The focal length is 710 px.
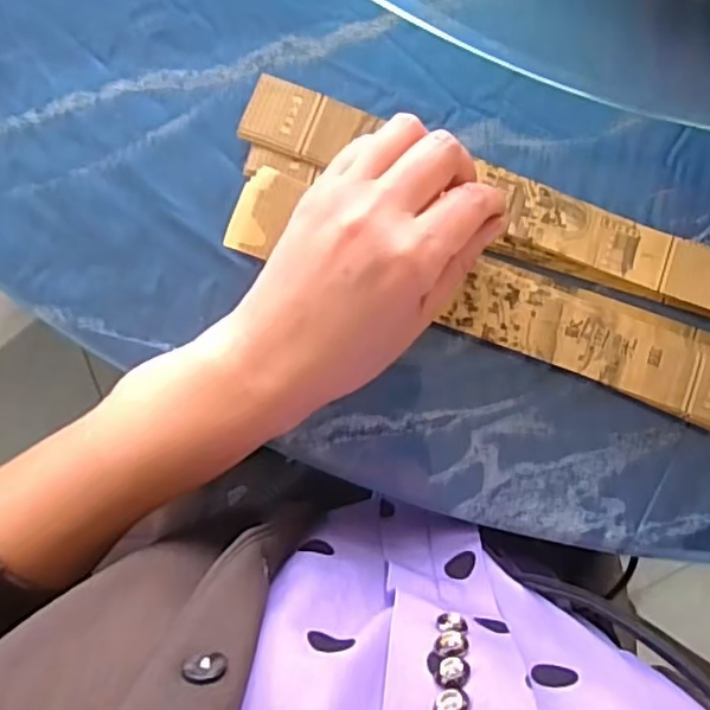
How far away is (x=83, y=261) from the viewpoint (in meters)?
0.35

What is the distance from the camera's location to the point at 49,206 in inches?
13.75

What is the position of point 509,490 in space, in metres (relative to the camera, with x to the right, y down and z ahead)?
(0.079, 0.066, 0.348)

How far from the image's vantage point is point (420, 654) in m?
0.26

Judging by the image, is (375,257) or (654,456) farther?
(654,456)

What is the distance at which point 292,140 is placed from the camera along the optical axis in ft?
1.11

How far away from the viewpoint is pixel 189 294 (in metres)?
0.35

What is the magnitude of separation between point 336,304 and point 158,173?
0.424 feet

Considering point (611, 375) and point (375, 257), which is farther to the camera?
point (611, 375)

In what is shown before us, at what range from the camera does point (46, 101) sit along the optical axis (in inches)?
13.79

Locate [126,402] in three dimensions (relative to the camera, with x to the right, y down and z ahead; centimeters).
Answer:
(-9.1, 1.8, 31.6)

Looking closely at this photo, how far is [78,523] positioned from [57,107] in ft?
0.62

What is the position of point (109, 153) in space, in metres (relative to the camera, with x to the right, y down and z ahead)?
(-0.111, -0.096, 0.350)

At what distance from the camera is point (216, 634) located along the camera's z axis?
0.23 metres

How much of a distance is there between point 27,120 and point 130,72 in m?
0.05

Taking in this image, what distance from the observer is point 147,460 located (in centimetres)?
30.6

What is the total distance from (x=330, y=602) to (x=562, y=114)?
0.26 m

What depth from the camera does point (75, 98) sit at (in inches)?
13.75

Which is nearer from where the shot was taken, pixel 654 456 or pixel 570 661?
pixel 570 661

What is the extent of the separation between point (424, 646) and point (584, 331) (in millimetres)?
160

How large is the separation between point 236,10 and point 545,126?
0.17 meters
